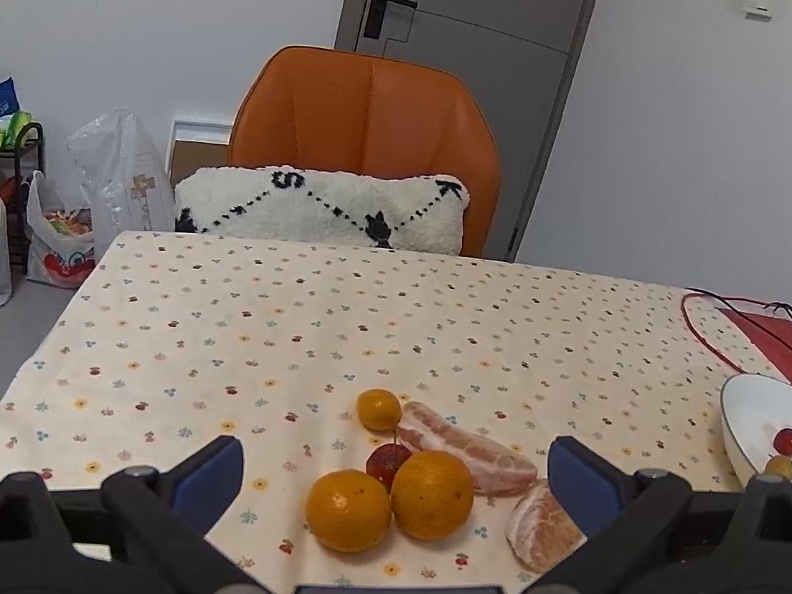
**With fingers that open to 0.05 metres, is the round orange at (434, 483) too wide for the gripper to close around it? True or false?**
False.

**Where the round orange at (434, 483) currently is, that's where the red fruit at (387, 457) should go; what's the move in the camera's left/right, up/down and forward/back directions?**
0.022 metres to the right, then 0.004 metres down, then 0.032 metres back.

